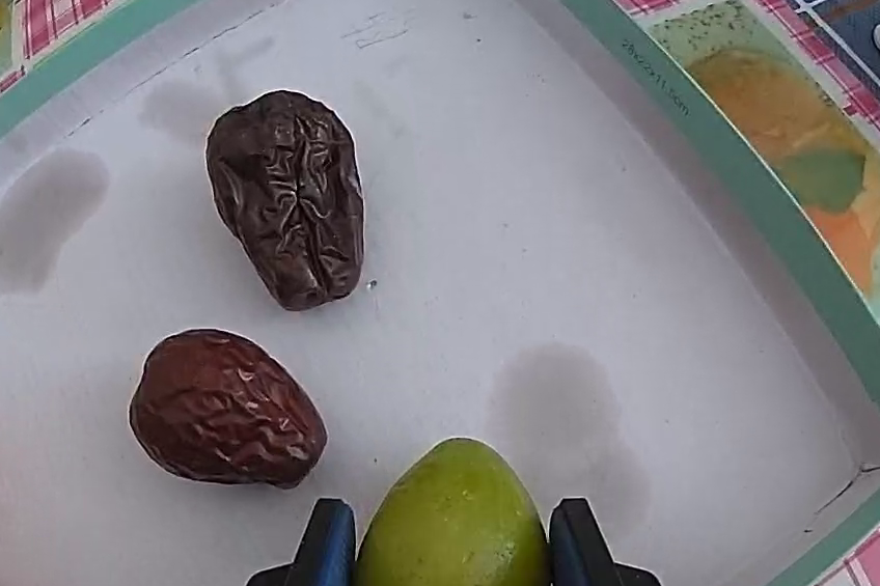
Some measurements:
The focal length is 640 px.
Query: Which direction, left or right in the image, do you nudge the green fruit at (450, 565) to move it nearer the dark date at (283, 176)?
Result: left
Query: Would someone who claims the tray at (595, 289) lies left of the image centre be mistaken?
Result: yes
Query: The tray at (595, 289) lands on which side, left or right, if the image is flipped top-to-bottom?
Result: right
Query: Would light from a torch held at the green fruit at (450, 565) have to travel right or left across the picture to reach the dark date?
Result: left
